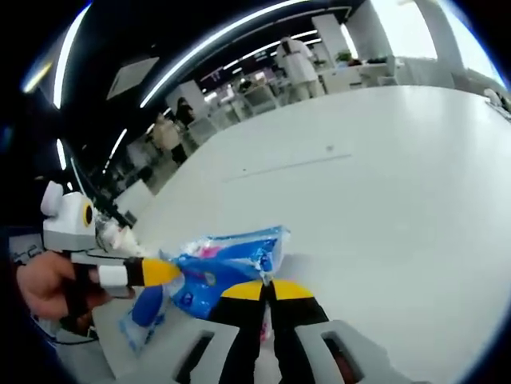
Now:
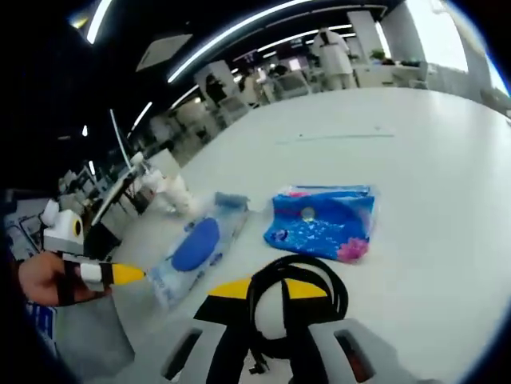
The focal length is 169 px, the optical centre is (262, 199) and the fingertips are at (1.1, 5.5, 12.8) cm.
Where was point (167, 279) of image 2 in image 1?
[130, 332]
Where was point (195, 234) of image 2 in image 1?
[145, 293]
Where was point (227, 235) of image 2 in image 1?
[164, 298]
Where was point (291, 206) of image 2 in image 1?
[194, 268]
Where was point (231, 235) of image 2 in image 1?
[167, 298]
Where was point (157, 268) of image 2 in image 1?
[123, 321]
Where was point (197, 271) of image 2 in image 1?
[148, 328]
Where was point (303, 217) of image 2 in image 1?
[207, 280]
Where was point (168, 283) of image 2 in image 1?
[131, 336]
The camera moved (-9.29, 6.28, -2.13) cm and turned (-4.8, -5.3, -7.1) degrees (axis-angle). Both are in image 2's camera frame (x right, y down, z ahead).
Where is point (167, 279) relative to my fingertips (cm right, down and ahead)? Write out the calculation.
In image 1: (130, 332)
Lens distortion: too large to triangulate
Depth by eye ~ 21.8 cm
Right of the camera ~ -15.3 cm
Down from the camera ~ 12.9 cm
Offset = (right, down, depth) - fingertips = (-15.3, 12.9, 21.8) - (1.1, 5.5, 12.8) = (-16.4, 7.4, 9.0) cm
Between the fingers? no
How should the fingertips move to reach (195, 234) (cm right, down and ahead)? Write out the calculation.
In image 1: (145, 293)
Lens distortion: too large to triangulate
Depth by eye ~ 27.2 cm
Right of the camera ~ -11.7 cm
Down from the camera ~ 6.0 cm
Offset = (right, down, depth) - fingertips = (-11.7, 6.0, 27.2) - (1.1, 5.5, 12.8) = (-12.8, 0.5, 14.4) cm
Between the fingers? no
